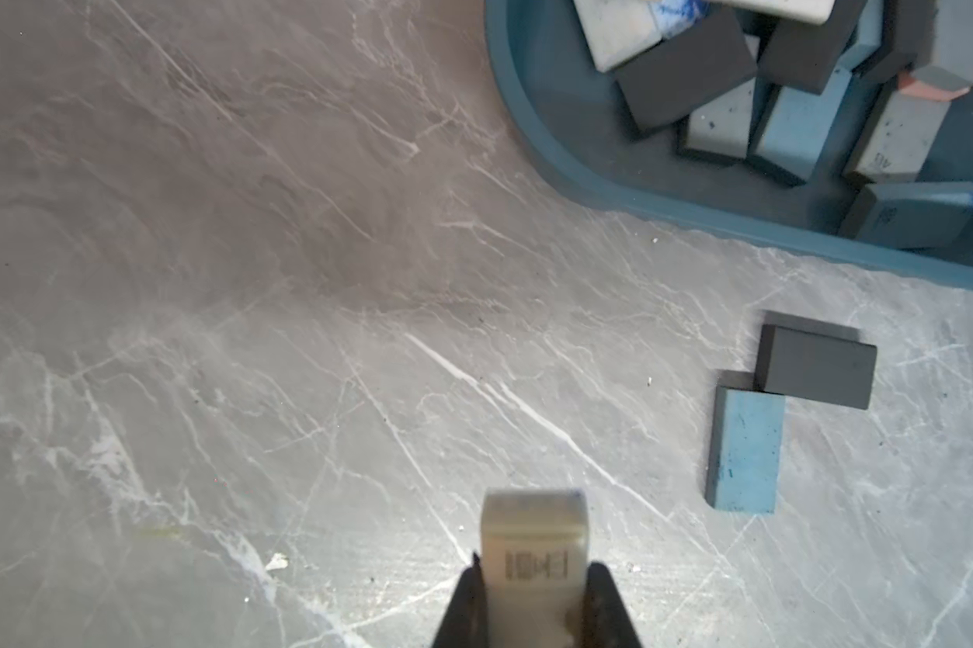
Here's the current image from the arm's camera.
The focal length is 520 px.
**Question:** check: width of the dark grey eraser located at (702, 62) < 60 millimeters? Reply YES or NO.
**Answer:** YES

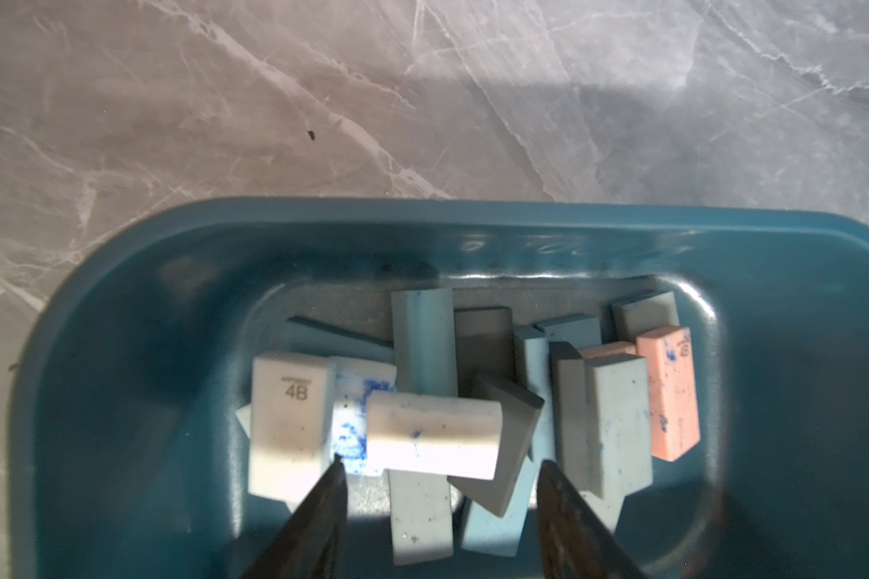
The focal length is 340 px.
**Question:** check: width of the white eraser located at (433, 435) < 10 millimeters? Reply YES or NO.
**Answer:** NO

